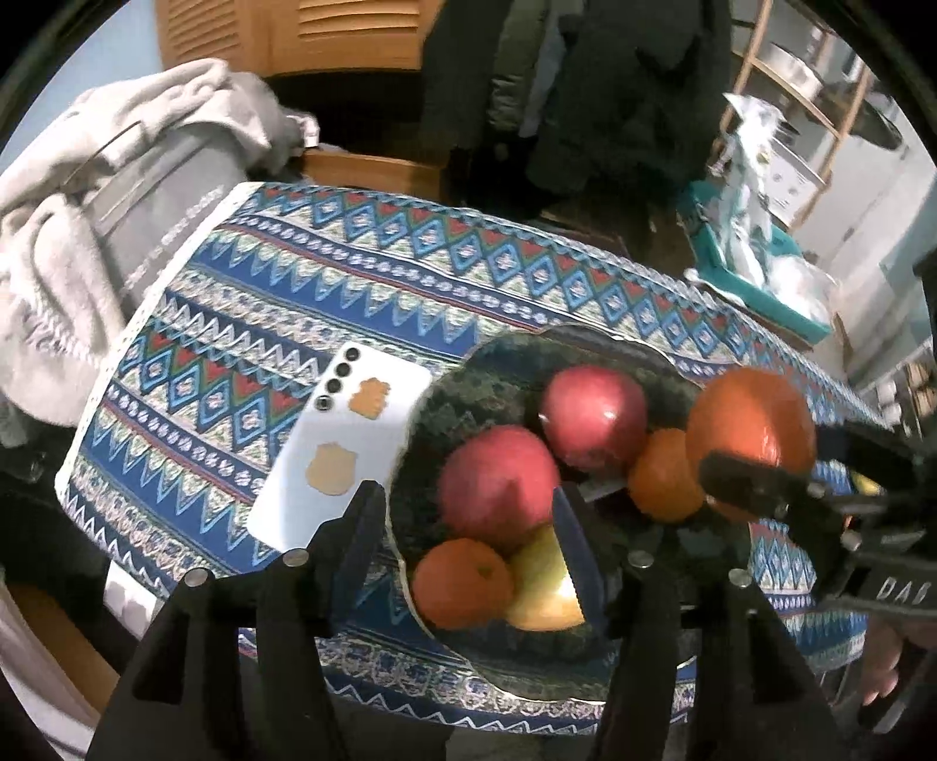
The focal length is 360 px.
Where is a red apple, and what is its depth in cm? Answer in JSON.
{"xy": [499, 482], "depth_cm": 16.6}
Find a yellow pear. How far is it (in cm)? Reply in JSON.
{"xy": [544, 603], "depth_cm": 14.5}
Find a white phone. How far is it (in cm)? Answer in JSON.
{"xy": [346, 439], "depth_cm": 22.3}
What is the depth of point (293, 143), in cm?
49.4
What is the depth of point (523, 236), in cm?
30.4
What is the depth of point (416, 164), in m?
0.591
